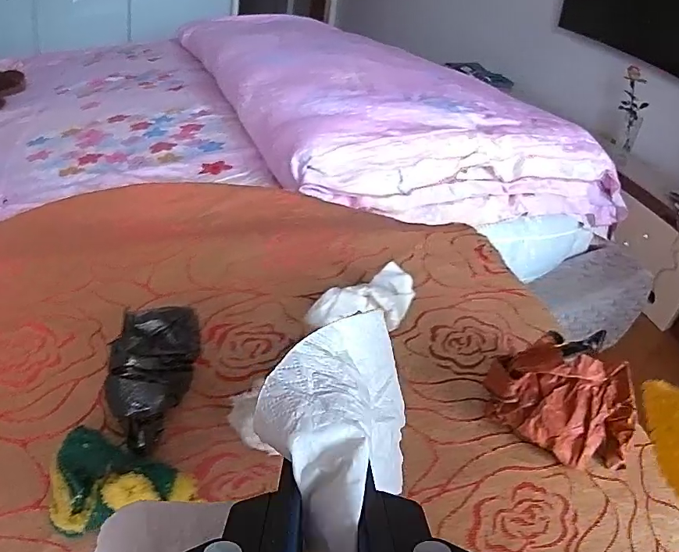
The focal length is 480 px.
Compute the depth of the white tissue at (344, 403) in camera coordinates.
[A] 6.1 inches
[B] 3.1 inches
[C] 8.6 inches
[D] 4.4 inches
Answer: D
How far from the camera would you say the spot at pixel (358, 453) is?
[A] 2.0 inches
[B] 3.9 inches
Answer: B
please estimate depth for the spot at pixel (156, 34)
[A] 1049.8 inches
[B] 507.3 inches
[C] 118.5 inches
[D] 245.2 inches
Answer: C
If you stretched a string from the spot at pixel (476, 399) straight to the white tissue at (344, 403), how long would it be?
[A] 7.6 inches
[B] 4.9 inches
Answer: A
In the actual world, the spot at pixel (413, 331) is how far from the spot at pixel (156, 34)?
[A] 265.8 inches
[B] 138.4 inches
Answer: B
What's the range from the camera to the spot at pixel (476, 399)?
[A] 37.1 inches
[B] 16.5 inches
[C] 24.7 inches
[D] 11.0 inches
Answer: D
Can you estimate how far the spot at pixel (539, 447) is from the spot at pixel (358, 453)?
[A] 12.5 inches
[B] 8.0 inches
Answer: B
